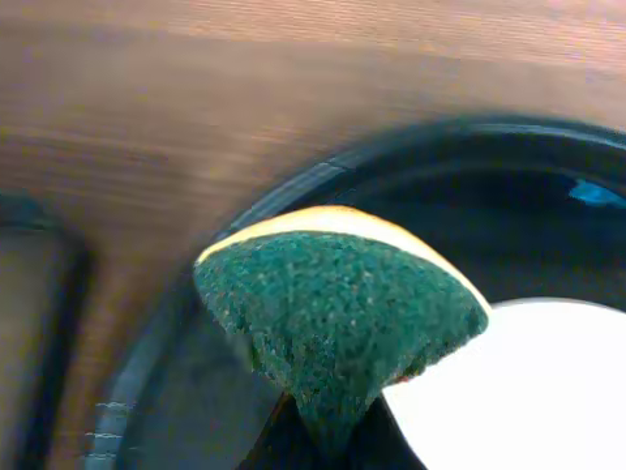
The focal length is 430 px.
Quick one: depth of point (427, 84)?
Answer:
That's 23.2 cm.
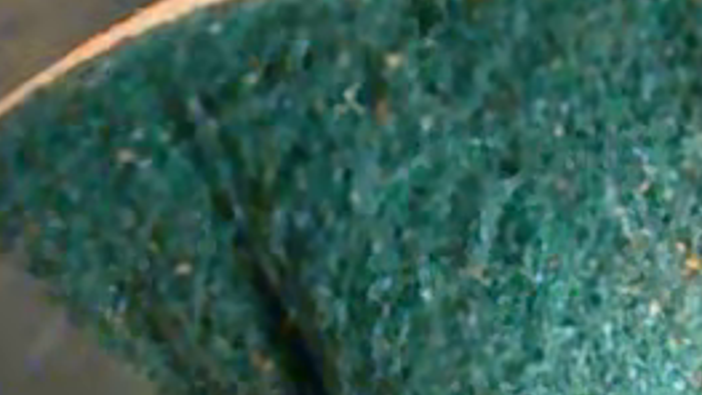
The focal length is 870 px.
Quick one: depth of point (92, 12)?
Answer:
That's 19.7 cm.
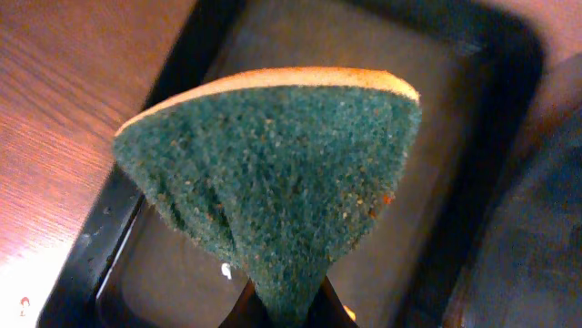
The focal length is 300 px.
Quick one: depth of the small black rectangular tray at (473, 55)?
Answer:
That's 19.4 cm.
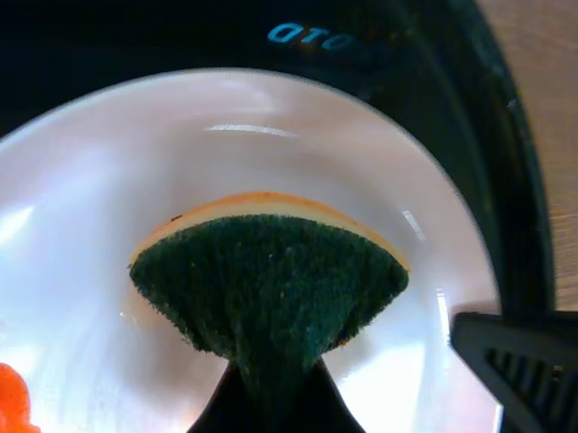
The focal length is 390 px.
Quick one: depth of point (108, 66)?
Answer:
That's 11.3 cm.
